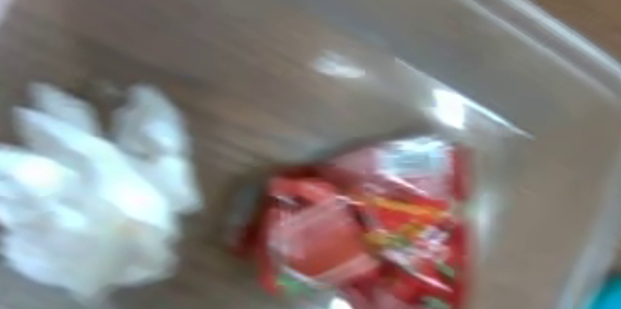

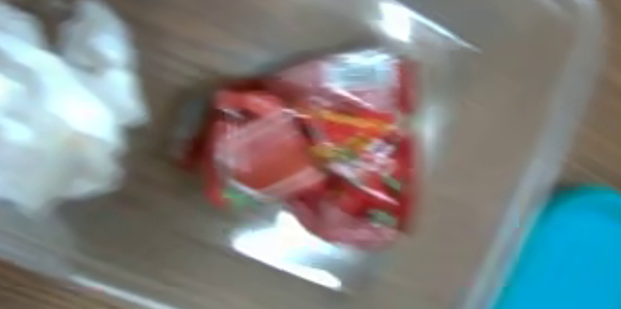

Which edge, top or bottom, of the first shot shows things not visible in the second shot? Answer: top
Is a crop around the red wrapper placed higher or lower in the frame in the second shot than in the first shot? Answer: higher
